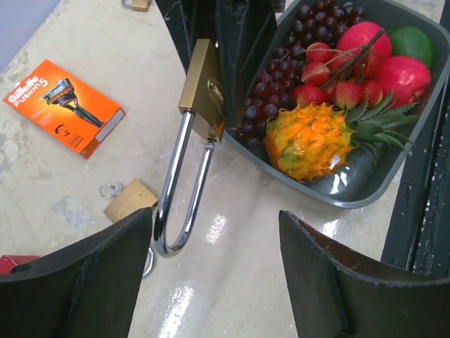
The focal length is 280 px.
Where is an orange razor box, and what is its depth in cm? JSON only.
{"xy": [65, 105], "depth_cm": 44.0}
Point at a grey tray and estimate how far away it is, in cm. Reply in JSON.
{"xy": [360, 182], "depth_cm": 39.1}
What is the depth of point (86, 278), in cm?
7.9
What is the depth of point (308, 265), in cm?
9.4
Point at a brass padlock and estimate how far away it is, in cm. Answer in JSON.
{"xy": [200, 105], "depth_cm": 15.7}
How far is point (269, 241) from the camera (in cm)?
38.2
